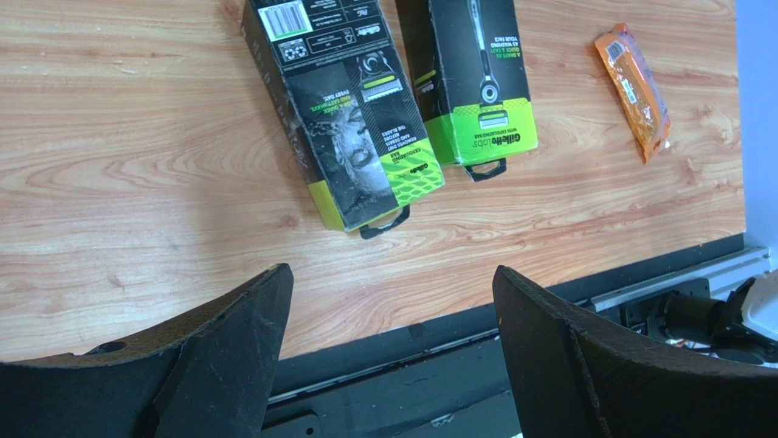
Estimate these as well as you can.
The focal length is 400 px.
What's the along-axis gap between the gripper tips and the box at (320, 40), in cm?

21 centimeters.

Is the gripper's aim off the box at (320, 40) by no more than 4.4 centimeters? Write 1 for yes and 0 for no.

0

